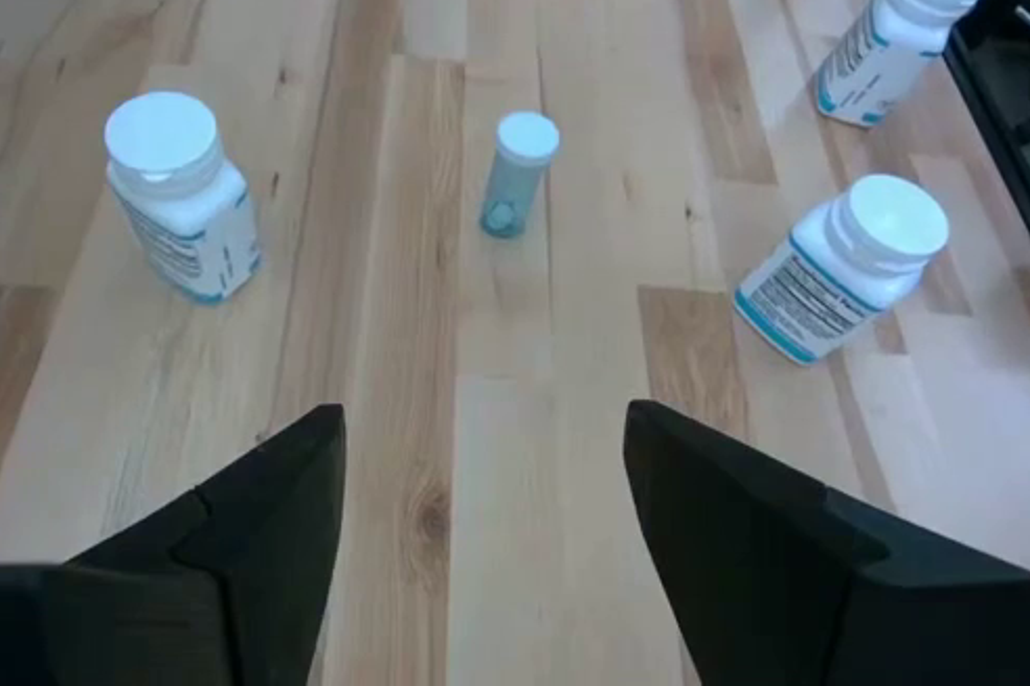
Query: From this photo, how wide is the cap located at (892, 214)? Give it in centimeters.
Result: 3.7cm
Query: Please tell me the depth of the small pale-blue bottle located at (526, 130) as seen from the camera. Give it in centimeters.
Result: 28.8cm
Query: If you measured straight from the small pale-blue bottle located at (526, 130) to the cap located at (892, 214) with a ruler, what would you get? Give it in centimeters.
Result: 14.5cm
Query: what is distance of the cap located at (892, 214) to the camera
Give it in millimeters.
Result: 257mm
